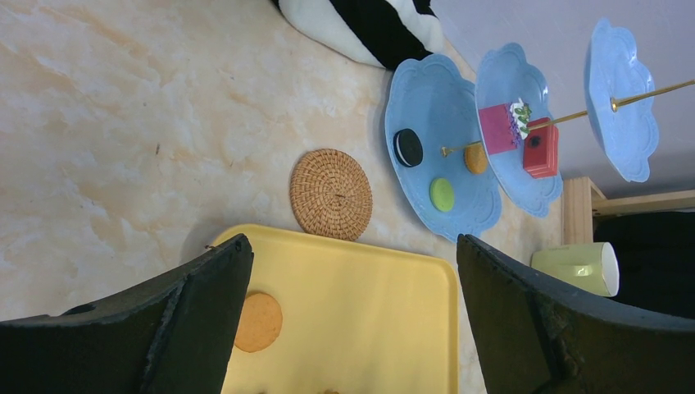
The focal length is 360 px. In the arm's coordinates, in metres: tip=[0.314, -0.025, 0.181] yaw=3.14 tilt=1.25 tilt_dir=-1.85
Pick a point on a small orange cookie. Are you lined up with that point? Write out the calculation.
Small orange cookie: pixel (259, 328)
Going straight down, the gripper lands at: (218, 266)
Error right in the picture ≈ 0.032 m
Error up in the picture ≈ -0.046 m
Picture right, in the arm's axes = (cos(yaw), sin(yaw)) = (cos(3.14), sin(3.14)) = (-1.000, 0.002)
Picture up, in the arm's axes = (-sin(yaw), cos(yaw)) = (-0.002, -1.000)
Move = error right × picture right + error up × picture up = 0.032 × (-1.000, 0.002) + (-0.046) × (-0.002, -1.000) = (-0.032, 0.046) m
Target = tip + move = (0.314, -0.025) + (-0.032, 0.046) = (0.282, 0.021) m
Distance to move = √((-0.032)² + 0.046²) = 0.056 m
Lined up (within 0.02 m)? 0.056 ≥ 0.02, so no
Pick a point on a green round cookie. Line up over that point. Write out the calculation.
Green round cookie: pixel (440, 188)
Going straight down, the gripper lands at: (218, 266)
Error right in the picture ≈ 0.272 m
Error up in the picture ≈ 0.113 m
Picture right, in the arm's axes = (cos(yaw), sin(yaw)) = (cos(3.14), sin(3.14)) = (-1.000, 0.002)
Picture up, in the arm's axes = (-sin(yaw), cos(yaw)) = (-0.002, -1.000)
Move = error right × picture right + error up × picture up = 0.272 × (-1.000, 0.002) + 0.113 × (-0.002, -1.000) = (-0.272, -0.112) m
Target = tip + move = (0.314, -0.025) + (-0.272, -0.112) = (0.042, -0.137) m
Distance to move = √((-0.272)² + (-0.112)²) = 0.294 m
Lined up before moving (within 0.02 m)? 0.294 ≥ 0.02, so no
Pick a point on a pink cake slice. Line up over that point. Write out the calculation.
Pink cake slice: pixel (496, 116)
Going straight down, the gripper lands at: (218, 266)
Error right in the picture ≈ 0.211 m
Error up in the picture ≈ 0.146 m
Picture right, in the arm's axes = (cos(yaw), sin(yaw)) = (cos(3.14), sin(3.14)) = (-1.000, 0.002)
Picture up, in the arm's axes = (-sin(yaw), cos(yaw)) = (-0.002, -1.000)
Move = error right × picture right + error up × picture up = 0.211 × (-1.000, 0.002) + 0.146 × (-0.002, -1.000) = (-0.211, -0.146) m
Target = tip + move = (0.314, -0.025) + (-0.211, -0.146) = (0.103, -0.171) m
Distance to move = √((-0.211)² + (-0.146)²) = 0.257 m
Lined up before moving (within 0.02 m)? 0.257 ≥ 0.02, so no
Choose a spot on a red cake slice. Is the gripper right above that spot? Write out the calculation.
Red cake slice: pixel (542, 141)
Going straight down, the gripper lands at: (218, 266)
Error right in the picture ≈ 0.320 m
Error up in the picture ≈ 0.154 m
Picture right, in the arm's axes = (cos(yaw), sin(yaw)) = (cos(3.14), sin(3.14)) = (-1.000, 0.002)
Picture up, in the arm's axes = (-sin(yaw), cos(yaw)) = (-0.002, -1.000)
Move = error right × picture right + error up × picture up = 0.320 × (-1.000, 0.002) + 0.154 × (-0.002, -1.000) = (-0.320, -0.153) m
Target = tip + move = (0.314, -0.025) + (-0.320, -0.153) = (-0.006, -0.178) m
Distance to move = √((-0.320)² + (-0.153)²) = 0.355 m
Lined up (within 0.02 m)? 0.355 ≥ 0.02, so no
